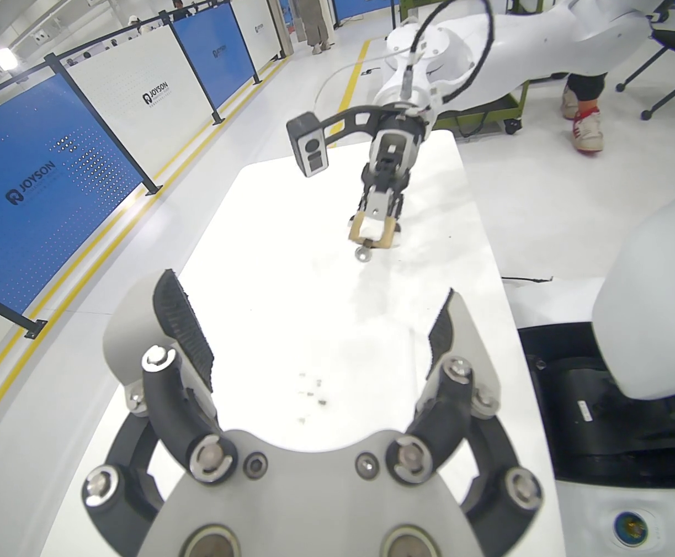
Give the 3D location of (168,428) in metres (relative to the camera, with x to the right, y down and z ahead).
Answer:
(-0.044, 0.039, 0.063)

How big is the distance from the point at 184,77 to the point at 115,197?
5.138 ft

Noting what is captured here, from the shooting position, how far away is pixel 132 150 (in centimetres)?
207.1

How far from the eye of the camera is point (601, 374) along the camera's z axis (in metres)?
0.568

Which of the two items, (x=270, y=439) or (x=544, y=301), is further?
(x=544, y=301)

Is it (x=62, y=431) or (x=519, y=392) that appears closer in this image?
(x=519, y=392)

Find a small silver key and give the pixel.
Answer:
(363,255)

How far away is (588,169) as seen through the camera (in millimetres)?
1360

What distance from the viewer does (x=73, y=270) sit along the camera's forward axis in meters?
1.662

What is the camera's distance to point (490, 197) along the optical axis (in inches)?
53.81

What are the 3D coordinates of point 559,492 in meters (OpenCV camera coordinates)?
(0.359, 0.342, 0.402)

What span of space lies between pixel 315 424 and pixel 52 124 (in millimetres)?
2474

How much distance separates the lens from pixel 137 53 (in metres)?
1.999

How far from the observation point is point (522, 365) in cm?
31.0

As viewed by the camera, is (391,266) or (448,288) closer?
(448,288)

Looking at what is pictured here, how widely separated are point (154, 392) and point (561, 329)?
2.427ft

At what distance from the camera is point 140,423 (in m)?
0.072

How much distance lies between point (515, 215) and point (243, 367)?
54.51 inches
